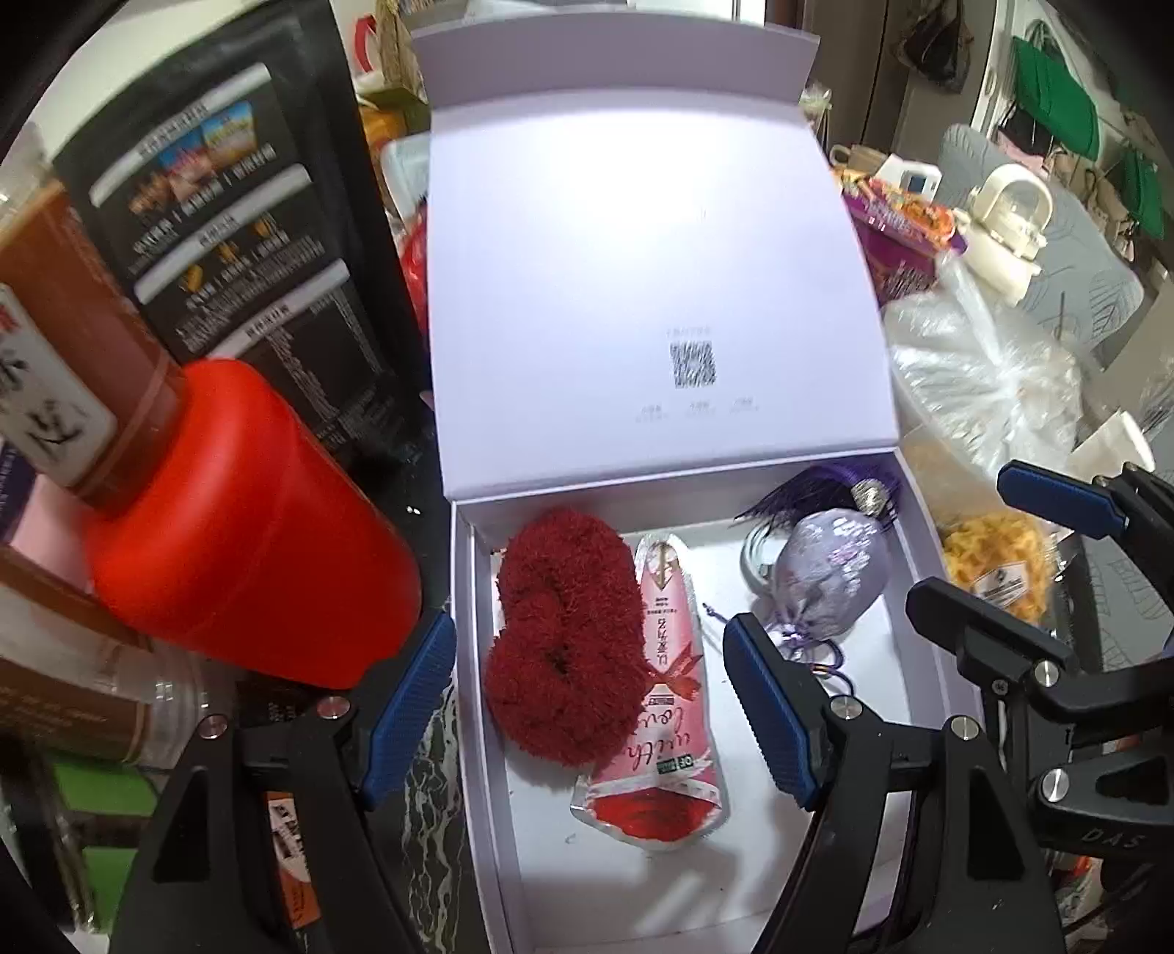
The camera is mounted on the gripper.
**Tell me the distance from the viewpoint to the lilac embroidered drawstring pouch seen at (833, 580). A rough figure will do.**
~16 centimeters.

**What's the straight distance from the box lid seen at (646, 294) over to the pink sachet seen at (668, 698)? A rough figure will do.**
~18 centimeters.

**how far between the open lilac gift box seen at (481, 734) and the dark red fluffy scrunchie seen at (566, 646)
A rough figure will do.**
~5 centimeters.

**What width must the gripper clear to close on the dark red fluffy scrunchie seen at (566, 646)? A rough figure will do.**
~5 centimeters.

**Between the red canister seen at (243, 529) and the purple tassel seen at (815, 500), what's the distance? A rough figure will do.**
~23 centimeters.

